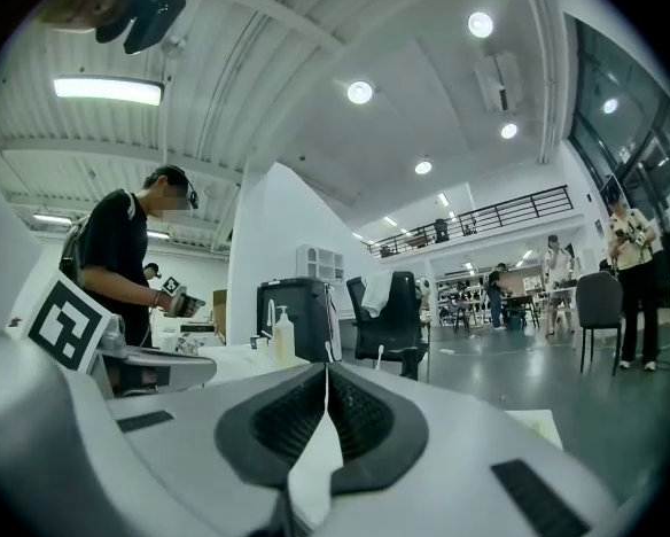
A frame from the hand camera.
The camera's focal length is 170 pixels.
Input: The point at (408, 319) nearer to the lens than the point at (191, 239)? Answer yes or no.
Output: yes
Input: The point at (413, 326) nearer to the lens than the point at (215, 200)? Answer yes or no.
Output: yes
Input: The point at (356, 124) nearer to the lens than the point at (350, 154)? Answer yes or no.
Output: yes
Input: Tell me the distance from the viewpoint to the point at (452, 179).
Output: 4.80m
